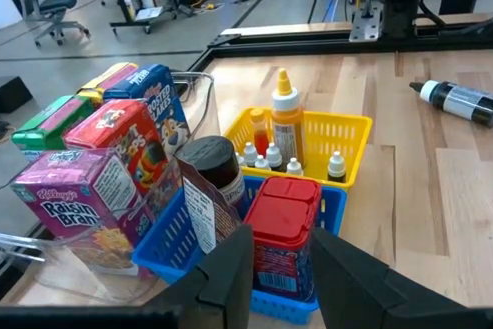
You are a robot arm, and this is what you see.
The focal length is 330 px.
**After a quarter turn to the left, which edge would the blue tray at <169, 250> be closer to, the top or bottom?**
bottom

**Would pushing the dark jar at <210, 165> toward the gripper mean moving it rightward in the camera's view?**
yes

